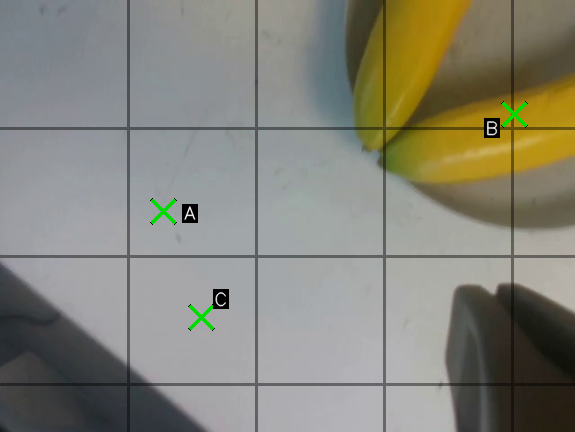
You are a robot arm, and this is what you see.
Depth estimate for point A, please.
31.6 cm
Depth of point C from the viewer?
32.6 cm
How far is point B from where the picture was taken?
25.4 cm
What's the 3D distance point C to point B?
20.3 cm
